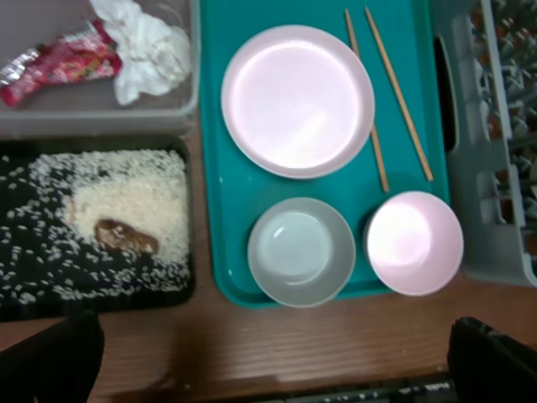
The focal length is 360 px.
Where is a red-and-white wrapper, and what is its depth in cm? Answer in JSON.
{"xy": [78, 59], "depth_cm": 39.7}
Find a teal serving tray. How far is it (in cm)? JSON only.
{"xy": [245, 189], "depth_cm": 44.1}
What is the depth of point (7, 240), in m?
0.399
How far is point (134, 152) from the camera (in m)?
0.424
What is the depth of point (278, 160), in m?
0.445
